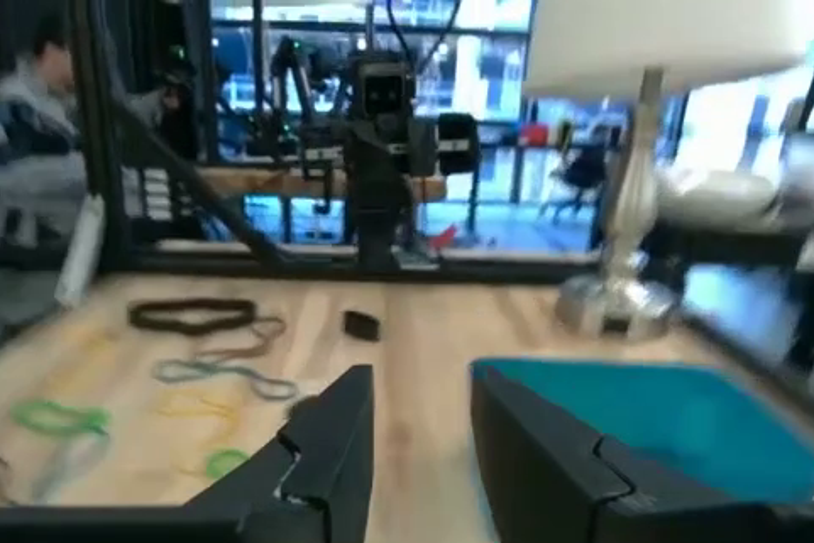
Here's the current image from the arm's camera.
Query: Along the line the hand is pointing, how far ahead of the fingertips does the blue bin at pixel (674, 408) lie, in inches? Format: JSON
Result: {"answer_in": 10.0}
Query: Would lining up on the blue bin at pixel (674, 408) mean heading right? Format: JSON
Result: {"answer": true}
